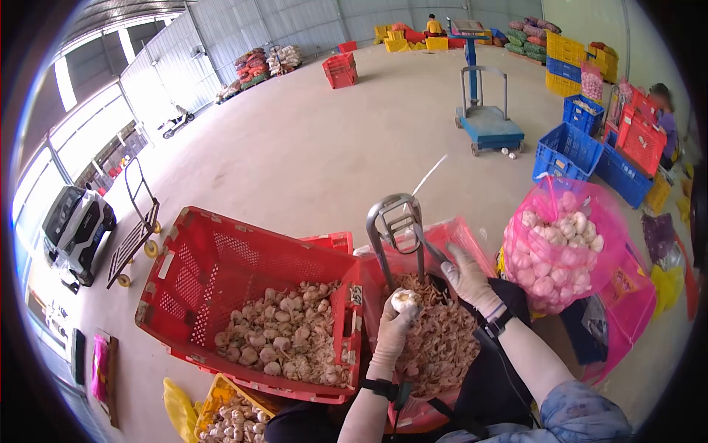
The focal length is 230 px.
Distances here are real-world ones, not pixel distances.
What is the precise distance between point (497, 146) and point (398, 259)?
138.9 centimetres

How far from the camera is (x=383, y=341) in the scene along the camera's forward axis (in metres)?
0.411

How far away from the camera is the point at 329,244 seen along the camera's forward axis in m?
0.879

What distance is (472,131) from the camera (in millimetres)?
1572

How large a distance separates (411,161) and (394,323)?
1.468m

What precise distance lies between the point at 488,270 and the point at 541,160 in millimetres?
1061

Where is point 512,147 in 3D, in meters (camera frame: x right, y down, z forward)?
(1.263, -0.592, 1.566)

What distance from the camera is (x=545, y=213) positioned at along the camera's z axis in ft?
1.520

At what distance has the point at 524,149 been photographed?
5.031 feet

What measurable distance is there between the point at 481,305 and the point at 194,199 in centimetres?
298.1

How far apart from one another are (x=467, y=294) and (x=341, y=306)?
0.392 meters

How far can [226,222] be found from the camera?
0.627 meters

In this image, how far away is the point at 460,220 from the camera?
80.0 cm

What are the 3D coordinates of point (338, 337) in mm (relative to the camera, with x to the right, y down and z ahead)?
(-68, 340, 580)

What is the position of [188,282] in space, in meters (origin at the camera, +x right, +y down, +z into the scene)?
(-0.608, 0.228, 0.598)

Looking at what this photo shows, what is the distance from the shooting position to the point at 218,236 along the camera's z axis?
690 millimetres

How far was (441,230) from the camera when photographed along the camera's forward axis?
80.3 cm
